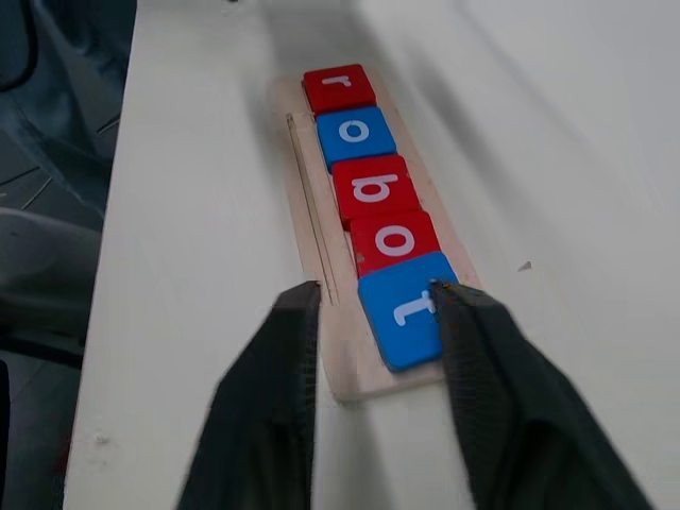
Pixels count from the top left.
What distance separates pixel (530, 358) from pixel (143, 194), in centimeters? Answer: About 17.3 cm.
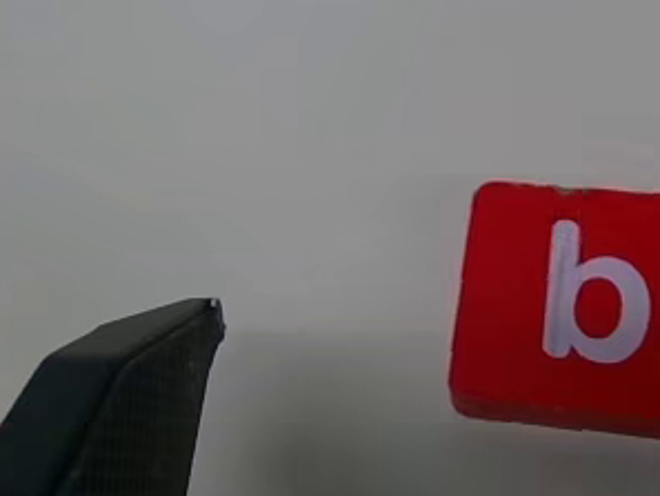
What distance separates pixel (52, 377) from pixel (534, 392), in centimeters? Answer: About 6.1 cm.
